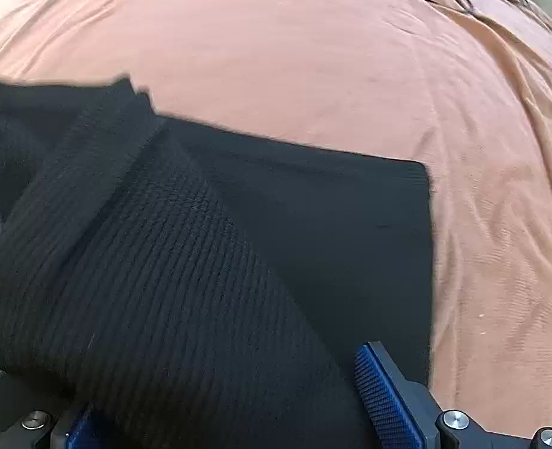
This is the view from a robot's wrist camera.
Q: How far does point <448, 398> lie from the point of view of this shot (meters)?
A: about 0.144 metres
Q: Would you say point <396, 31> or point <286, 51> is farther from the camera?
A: point <396, 31>
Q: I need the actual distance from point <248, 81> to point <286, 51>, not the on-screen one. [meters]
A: about 0.048 metres
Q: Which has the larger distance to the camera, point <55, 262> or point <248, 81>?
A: point <248, 81>
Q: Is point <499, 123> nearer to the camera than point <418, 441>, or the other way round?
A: point <418, 441>
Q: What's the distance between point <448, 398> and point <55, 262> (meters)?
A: about 0.158 metres
